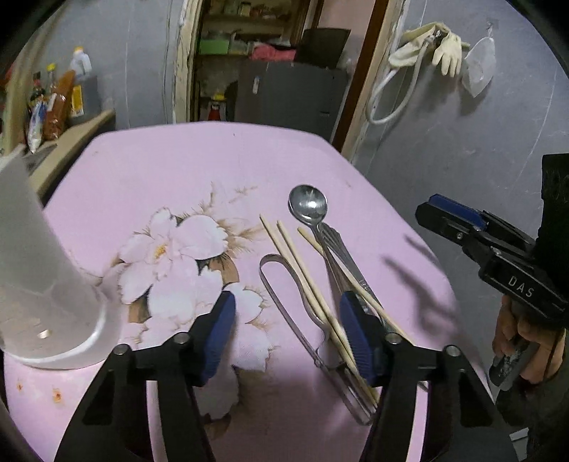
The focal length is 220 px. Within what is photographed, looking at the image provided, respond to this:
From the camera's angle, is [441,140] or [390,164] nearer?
[441,140]

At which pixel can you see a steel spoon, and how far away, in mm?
(308,205), 220 mm

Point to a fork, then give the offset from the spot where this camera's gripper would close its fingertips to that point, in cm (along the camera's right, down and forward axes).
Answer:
(336, 242), offset (4.9, -3.2, 7.6)

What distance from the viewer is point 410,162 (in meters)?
0.735

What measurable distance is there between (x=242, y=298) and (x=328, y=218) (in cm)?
12.5

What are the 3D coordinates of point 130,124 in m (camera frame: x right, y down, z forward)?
(-0.504, -0.373, 0.502)

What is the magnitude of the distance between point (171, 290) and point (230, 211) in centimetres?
9.6

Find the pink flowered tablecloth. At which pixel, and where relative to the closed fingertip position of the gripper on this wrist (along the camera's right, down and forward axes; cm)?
(185,171), offset (-12.0, -11.7, 10.3)

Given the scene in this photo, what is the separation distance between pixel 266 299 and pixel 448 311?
186 mm

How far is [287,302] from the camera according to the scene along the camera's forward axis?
0.512 ft

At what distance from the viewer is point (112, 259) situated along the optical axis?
0.141 meters

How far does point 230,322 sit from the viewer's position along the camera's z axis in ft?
0.353

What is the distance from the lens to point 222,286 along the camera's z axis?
0.501ft

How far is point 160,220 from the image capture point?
0.178 m

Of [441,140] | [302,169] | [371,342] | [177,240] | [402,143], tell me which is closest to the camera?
[371,342]

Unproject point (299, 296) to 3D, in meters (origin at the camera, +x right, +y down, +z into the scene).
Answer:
(0.011, 0.043, 0.161)

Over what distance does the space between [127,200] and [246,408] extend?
0.221m

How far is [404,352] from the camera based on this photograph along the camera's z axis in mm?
64

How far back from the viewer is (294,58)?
1167 mm

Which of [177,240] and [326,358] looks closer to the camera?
[326,358]
